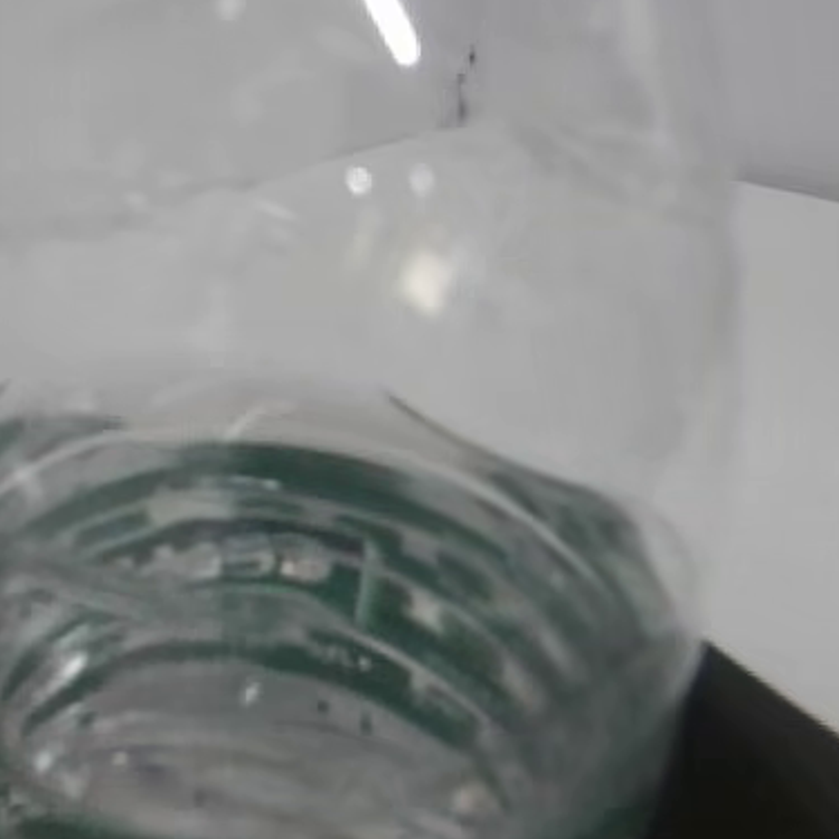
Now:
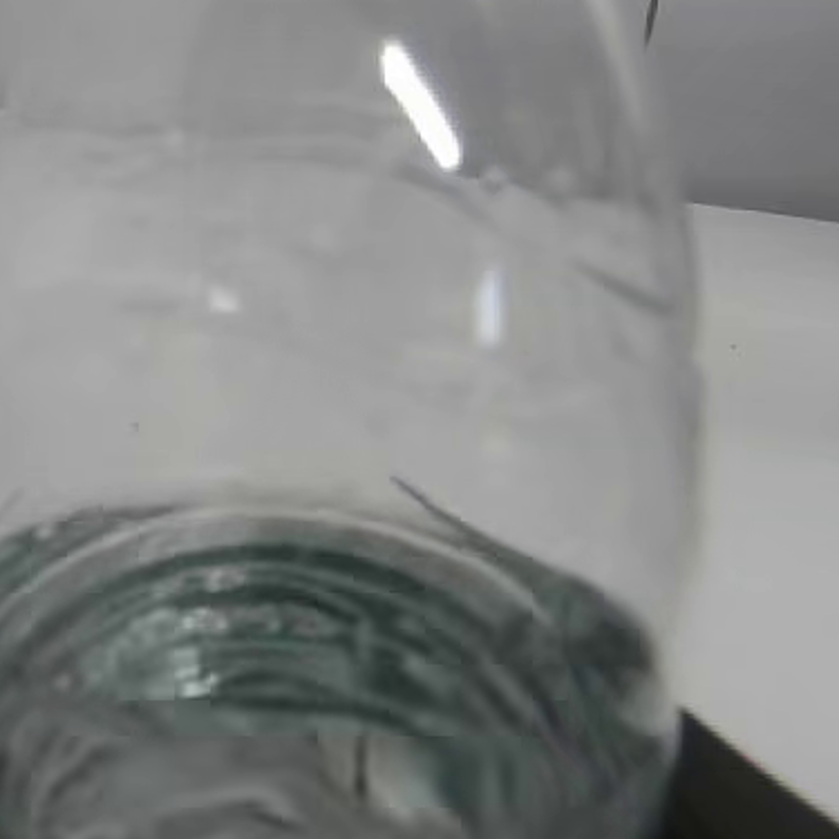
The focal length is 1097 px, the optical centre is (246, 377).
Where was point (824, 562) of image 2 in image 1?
out of view
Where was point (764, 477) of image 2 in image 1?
out of view
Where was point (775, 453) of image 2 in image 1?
out of view
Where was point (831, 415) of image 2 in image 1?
out of view
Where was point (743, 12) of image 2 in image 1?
out of view
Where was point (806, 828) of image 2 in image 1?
on the gripper
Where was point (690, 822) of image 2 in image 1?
on the gripper
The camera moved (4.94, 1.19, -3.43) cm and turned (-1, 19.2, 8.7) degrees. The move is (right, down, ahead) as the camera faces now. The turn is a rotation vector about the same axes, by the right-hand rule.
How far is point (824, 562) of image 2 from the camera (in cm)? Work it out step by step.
Match in image 1: out of view, so can't triangulate
Estimated depth ≈ 30.0 cm
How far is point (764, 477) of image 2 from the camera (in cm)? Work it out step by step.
Match in image 1: out of view, so can't triangulate
Estimated depth ≈ 34.1 cm
